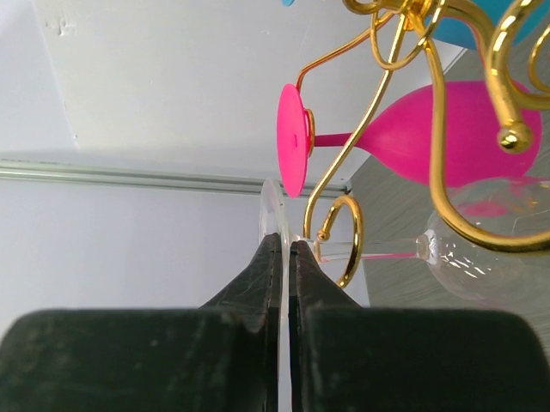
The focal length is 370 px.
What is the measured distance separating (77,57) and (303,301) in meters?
0.60

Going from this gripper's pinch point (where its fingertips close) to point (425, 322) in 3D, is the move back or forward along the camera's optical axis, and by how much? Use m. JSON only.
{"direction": "back", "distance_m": 0.116}

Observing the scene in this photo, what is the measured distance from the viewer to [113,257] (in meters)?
0.76

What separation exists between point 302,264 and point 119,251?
731mm

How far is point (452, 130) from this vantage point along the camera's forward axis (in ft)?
0.78

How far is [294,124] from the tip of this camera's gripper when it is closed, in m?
0.12

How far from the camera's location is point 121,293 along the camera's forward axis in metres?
0.73

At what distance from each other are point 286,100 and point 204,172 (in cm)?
62.6

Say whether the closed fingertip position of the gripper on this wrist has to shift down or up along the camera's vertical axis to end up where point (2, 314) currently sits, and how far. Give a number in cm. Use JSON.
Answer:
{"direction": "down", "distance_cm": 17.2}

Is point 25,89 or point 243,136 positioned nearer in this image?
point 25,89

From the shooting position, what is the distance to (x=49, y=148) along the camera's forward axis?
29.28 inches

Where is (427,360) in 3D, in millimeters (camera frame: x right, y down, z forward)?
(13, 13, 31)

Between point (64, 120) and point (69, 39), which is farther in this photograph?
point (64, 120)

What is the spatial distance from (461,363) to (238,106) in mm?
664

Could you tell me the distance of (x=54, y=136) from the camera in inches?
27.94

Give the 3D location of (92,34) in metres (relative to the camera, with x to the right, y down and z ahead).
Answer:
(-0.250, -0.236, 0.521)

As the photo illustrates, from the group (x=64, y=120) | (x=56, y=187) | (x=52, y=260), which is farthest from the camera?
(x=56, y=187)

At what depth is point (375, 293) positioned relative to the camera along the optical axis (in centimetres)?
75.2

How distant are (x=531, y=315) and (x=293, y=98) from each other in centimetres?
39.2

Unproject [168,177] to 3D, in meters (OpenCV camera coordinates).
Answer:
(-0.237, -0.064, 0.843)

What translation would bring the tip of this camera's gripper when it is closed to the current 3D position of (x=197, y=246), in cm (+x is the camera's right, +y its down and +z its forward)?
(-17.1, 7.1, 66.1)

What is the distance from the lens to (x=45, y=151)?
0.75 meters

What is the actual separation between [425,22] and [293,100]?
103mm

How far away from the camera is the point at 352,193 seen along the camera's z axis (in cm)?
87.5

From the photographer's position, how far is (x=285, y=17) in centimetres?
50.6

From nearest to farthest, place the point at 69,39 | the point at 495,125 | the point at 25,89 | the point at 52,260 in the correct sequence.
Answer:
the point at 495,125, the point at 69,39, the point at 25,89, the point at 52,260
